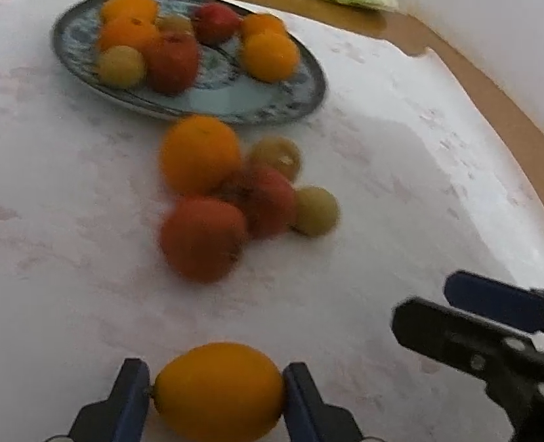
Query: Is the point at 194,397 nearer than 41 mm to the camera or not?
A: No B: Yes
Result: A
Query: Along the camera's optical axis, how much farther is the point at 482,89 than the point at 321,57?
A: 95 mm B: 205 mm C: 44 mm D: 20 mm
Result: B
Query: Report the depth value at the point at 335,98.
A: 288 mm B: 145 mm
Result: A
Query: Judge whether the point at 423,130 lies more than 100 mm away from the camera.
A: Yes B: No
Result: A
